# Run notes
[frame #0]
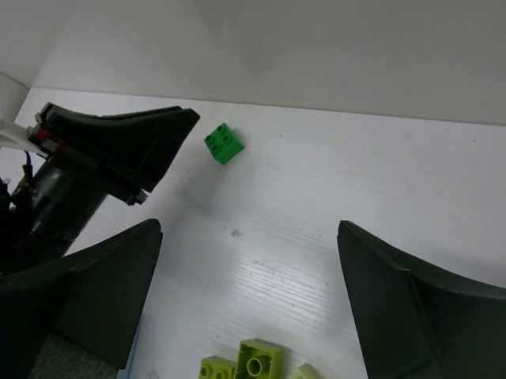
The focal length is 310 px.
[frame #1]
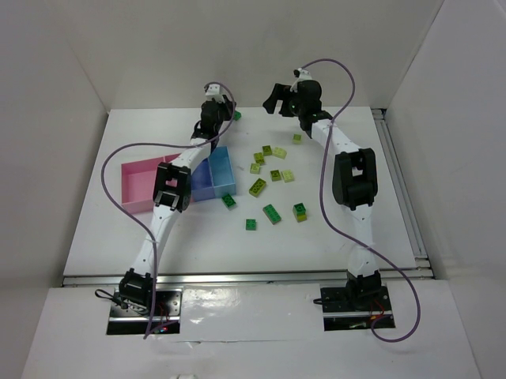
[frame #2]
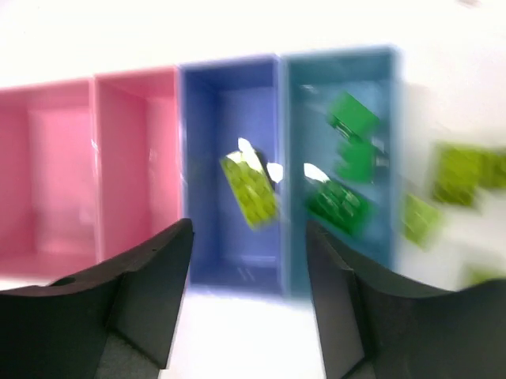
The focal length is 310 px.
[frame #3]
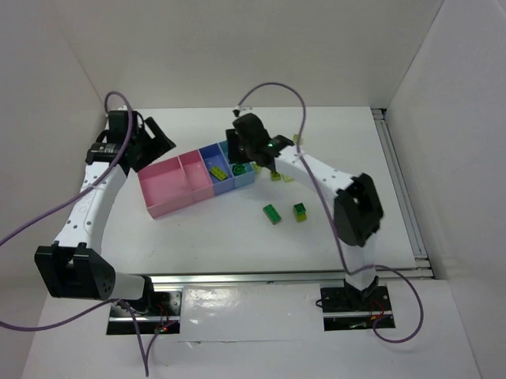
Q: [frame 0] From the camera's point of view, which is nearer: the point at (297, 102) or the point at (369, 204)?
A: point at (369, 204)
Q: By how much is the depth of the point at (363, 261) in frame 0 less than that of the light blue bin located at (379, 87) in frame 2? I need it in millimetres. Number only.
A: 133
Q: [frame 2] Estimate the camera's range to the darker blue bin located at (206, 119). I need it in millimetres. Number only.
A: 266
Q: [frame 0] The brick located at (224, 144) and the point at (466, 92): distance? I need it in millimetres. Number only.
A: 222
